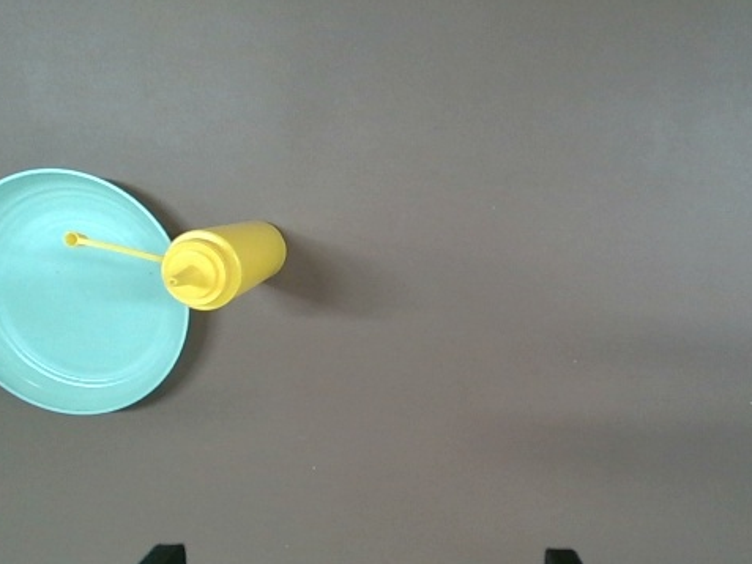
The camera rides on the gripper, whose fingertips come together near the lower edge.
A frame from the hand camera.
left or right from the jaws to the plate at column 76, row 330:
left
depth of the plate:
50.5cm
